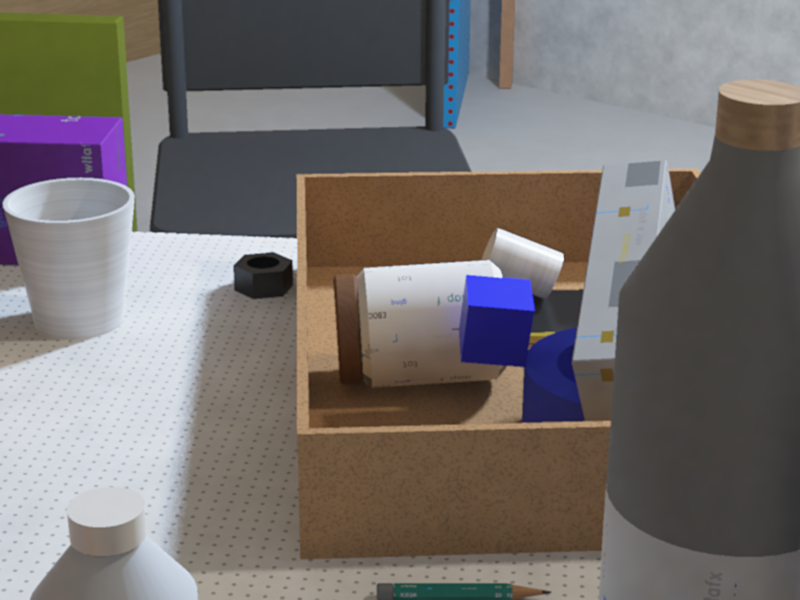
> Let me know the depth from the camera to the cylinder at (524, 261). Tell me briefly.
Close to 1097 millimetres.
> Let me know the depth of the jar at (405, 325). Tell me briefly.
Close to 966 millimetres.
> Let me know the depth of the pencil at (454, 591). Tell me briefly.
Close to 795 millimetres.
